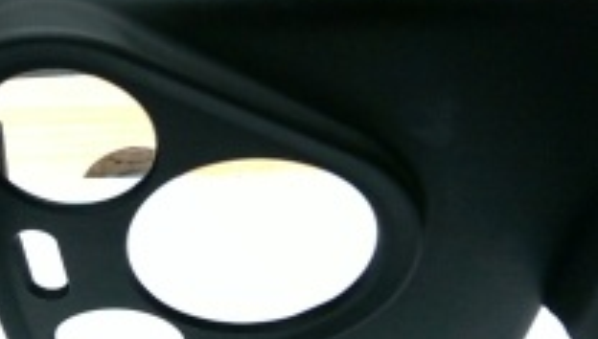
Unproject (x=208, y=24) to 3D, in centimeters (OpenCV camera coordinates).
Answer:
(-0.9, -1.4, 5.9)

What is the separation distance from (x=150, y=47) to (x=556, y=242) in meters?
0.055

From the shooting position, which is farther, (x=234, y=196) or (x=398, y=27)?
(x=234, y=196)

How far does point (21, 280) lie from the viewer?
0.246 ft

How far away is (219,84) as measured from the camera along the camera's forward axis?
62 mm

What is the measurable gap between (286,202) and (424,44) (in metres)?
0.205

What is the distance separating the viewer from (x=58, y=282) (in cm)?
8.0

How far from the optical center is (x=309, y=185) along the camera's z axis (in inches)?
10.75

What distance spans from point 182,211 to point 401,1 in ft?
0.693

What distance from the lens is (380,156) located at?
7.0 cm

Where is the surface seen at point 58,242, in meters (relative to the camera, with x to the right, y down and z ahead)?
(-0.029, 0.009, 0.072)

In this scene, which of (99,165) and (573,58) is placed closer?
(573,58)

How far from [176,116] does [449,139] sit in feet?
0.097

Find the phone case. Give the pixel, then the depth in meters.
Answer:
[461,147], 0.071 meters

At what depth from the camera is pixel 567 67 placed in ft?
0.221

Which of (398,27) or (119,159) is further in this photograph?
(119,159)

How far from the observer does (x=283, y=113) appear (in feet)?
0.211

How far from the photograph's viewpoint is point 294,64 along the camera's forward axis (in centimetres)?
6.3
